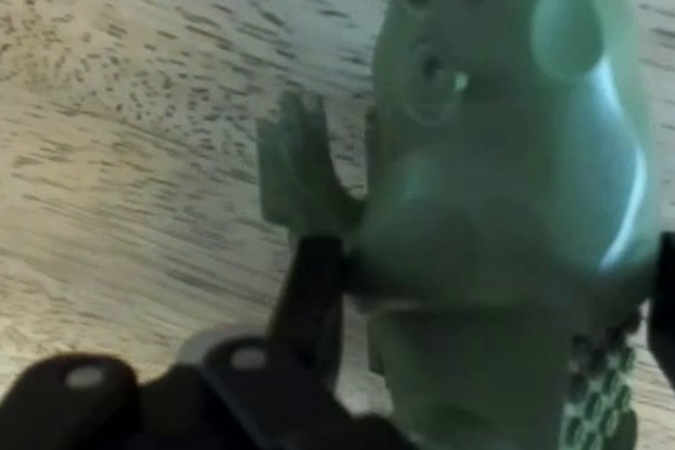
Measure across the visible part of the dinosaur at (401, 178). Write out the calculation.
Real span ≈ 6.5 cm
Edges: (259, 182), (655, 173)
Apparent span = √((655 − 259)² + (182 − 173)²) = 396 px
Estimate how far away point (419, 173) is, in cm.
15.0
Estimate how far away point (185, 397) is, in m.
0.122
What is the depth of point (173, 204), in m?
0.219
